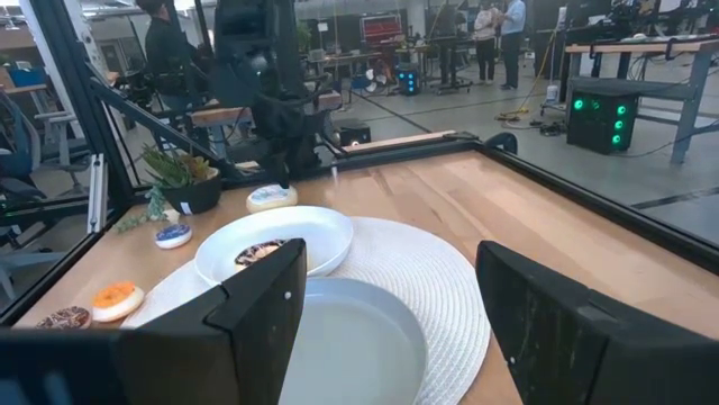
Query: From the camera's point of view, is pixel (360, 152) or the plant at (179, 174) farther away? Answer in a sentence.
Result: My answer is pixel (360, 152).
Query: What is the direct line distance between the plant at (179, 174) and pixel (670, 306)? Answer in a sentence.
Result: They're about 65.7 cm apart.
Query: Need depth of pixel (76, 89) from the camera. Tell me briefly.
Result: 61.4 cm.
Query: If you measured straight from pixel (76, 89) to pixel (360, 152) with a ruler, what would you get? Tell me briefly.
Result: About 52.9 cm apart.
